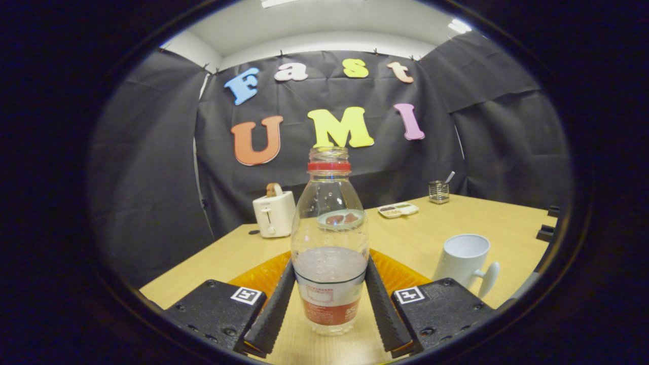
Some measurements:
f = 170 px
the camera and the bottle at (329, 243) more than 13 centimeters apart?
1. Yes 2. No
2
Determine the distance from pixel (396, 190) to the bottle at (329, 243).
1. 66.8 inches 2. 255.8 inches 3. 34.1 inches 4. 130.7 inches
3
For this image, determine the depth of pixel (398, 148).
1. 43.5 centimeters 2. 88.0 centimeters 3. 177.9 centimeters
2
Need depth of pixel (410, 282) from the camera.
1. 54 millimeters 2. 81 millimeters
2
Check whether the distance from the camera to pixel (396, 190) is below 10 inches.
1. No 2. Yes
1
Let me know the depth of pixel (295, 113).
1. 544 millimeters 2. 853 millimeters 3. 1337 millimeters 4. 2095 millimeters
2
